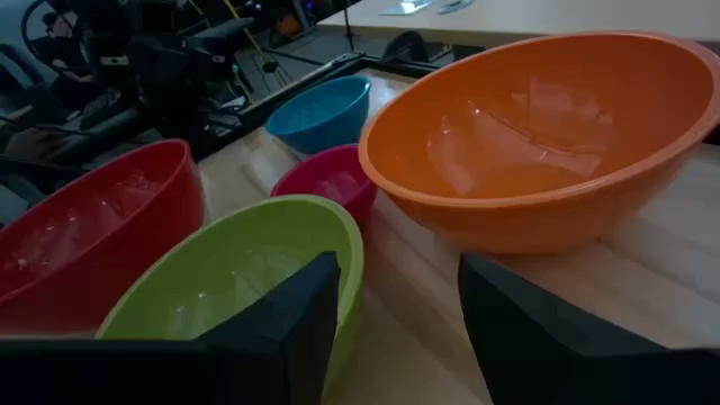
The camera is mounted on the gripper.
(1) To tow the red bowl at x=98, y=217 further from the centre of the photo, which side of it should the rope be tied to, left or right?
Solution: Left
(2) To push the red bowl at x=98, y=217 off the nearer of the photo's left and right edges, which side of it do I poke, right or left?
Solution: Right
